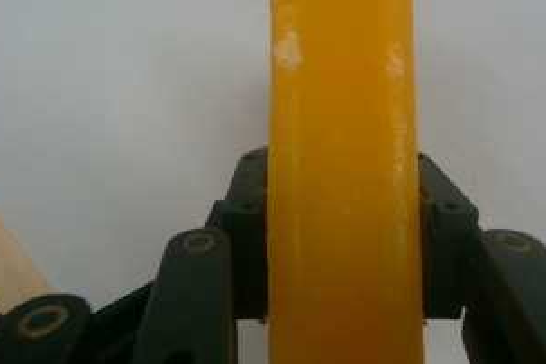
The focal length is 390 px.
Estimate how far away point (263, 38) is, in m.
0.17
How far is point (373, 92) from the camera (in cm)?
7.6
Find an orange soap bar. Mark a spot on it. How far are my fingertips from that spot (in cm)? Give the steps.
Where the fingertips would meet: pixel (329, 186), depth ≈ 11.2 cm
Orange soap bar: pixel (343, 170), depth ≈ 7.6 cm
Ahead = object depth − fingertip depth = 7.6 − 11.2 = -3.6 cm
Right of the fingertips ≈ 0.0 cm
Down from the fingertips ≈ -0.6 cm
Total distance = √(ahead² + right² + down²) = √((-3.6)² + 0.0² + (-0.6)²) = 3.6 cm
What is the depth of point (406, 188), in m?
0.08
